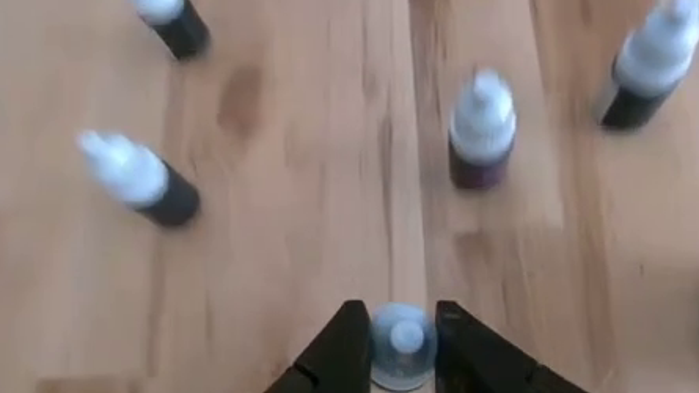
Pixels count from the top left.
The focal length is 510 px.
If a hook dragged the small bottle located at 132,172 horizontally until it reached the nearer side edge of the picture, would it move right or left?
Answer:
Left
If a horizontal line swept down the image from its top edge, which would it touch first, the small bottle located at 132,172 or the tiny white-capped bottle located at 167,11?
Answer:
The tiny white-capped bottle
